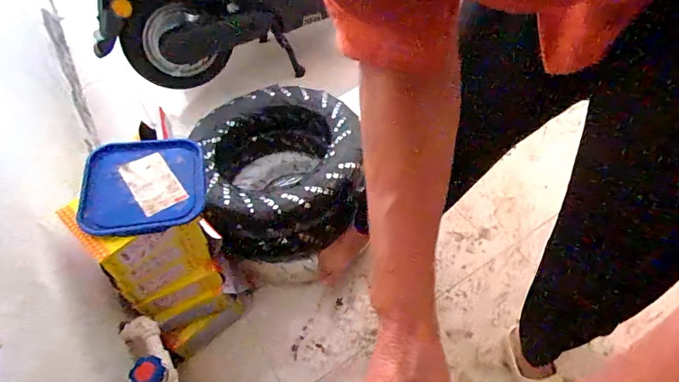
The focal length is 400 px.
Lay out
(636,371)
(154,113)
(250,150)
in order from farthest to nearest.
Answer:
(154,113) > (250,150) > (636,371)

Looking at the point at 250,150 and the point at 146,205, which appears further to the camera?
the point at 250,150

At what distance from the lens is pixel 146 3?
4.004ft

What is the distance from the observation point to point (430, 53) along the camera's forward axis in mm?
318

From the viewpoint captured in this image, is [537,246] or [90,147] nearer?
[537,246]

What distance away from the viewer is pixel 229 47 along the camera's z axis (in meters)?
1.587

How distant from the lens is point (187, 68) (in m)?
1.480

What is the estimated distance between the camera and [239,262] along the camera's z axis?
0.882 metres

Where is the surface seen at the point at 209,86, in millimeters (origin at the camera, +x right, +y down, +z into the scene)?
(-537, -431, 1644)

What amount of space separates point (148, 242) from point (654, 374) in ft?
2.273

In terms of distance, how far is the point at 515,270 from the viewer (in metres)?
1.010

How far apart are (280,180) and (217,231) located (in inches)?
15.40

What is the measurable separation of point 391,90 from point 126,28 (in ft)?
4.007

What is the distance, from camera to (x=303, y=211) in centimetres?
85.5

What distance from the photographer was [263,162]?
3.899ft

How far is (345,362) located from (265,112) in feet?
2.245

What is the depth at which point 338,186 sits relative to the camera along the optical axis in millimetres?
898

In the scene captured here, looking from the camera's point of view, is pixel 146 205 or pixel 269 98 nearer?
pixel 146 205

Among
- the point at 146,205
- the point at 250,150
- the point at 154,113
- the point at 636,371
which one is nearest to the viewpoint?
the point at 636,371

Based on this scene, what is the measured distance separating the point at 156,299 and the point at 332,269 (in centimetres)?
41.3

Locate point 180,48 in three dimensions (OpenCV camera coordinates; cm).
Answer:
(-56.1, -50.4, 140.3)

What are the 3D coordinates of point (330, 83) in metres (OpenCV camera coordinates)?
(-0.039, -0.445, 1.647)

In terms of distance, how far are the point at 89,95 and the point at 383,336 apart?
204.9 centimetres
